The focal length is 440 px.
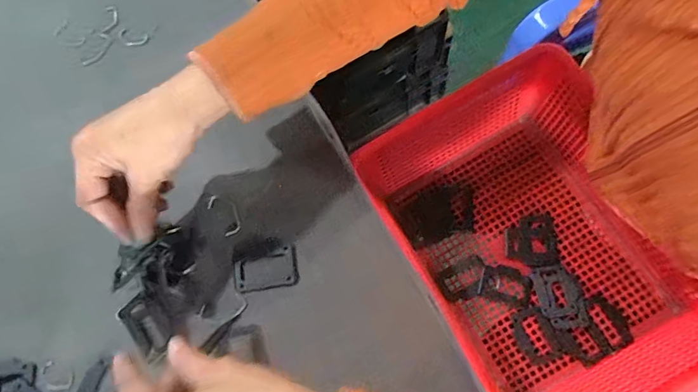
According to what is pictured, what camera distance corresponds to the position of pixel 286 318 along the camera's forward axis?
13.87 inches

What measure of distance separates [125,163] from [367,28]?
0.648 ft

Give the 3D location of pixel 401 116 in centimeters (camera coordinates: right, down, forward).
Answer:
(11.1, -16.9, 94.3)

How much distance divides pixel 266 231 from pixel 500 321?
0.258 metres

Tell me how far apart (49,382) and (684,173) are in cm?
46.2

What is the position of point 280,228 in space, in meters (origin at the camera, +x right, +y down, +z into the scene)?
(-0.058, 0.027, 0.372)

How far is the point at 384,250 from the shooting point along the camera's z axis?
363 mm

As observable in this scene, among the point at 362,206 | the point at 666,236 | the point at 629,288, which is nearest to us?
the point at 666,236

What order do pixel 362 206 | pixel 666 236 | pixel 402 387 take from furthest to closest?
1. pixel 362 206
2. pixel 402 387
3. pixel 666 236

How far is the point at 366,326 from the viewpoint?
35.2cm

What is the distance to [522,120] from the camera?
507 millimetres

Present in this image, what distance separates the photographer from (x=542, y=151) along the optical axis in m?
0.498

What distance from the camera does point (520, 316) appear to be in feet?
1.480

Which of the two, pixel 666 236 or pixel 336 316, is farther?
pixel 336 316

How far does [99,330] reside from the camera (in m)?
0.386

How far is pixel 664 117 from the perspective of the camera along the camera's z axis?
0.746ft

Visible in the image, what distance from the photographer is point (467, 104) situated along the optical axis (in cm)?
44.6

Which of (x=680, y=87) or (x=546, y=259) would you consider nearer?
(x=680, y=87)

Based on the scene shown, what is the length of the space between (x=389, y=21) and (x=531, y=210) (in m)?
0.264

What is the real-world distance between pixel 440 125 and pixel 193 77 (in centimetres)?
24.7

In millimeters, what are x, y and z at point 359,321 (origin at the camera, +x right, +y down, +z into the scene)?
(8, 100, 354)

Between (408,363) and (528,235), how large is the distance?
0.217 metres

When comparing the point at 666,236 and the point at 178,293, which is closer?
the point at 666,236
